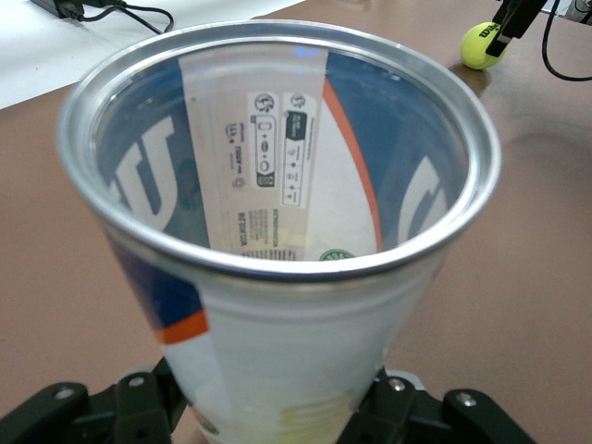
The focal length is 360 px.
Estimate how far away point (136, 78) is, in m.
0.09
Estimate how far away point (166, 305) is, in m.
0.07
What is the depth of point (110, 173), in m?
0.09
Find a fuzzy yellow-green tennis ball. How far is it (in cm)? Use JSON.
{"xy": [482, 34], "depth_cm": 55.6}
